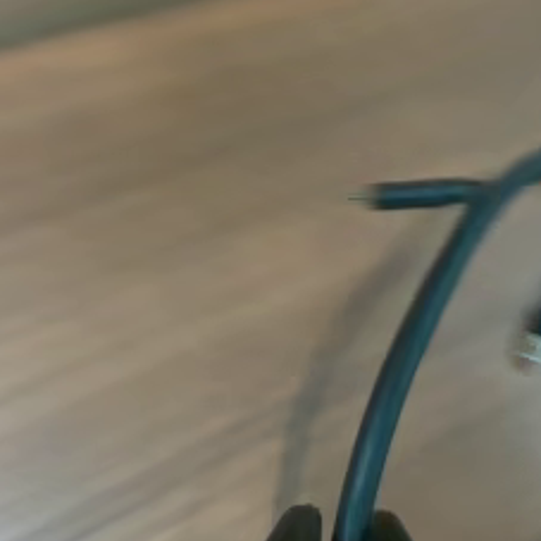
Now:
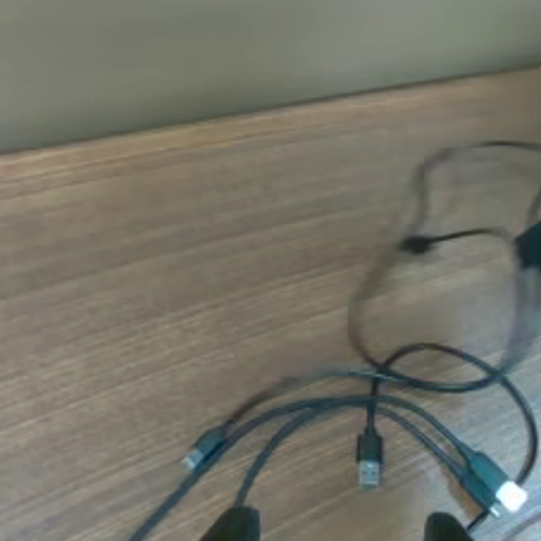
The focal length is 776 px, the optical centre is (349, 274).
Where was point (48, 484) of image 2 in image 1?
[122, 440]
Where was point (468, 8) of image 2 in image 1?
out of view
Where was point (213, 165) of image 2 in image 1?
[295, 37]
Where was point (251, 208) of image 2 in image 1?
[344, 88]
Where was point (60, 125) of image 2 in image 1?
out of view
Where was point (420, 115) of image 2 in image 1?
out of view
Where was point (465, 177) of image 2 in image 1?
out of view
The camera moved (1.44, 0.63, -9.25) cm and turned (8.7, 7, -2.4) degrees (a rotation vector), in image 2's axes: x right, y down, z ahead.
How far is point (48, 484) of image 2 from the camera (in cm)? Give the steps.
Match in image 1: (122, 440)
Lens distortion: small
Without the rotation = (122, 440) rotated by (-8.7, -7, 2.4) degrees = (-9, 567)
Shift in y = 567 - 484 = 83 px
Pixels from centre = 567 - 274 = 293 px
Depth = (focal length * move down - pixels from centre * move ahead) / shift = (776 * 0.63 - 293 * (-9.25)) / 83 = (488.88 - (-2710.25)) / 83 = 3199.13 / 83 = 38.5 cm
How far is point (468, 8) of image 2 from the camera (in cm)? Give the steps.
Match in image 1: out of view, so can't triangulate
Estimated depth ~ 59.9 cm
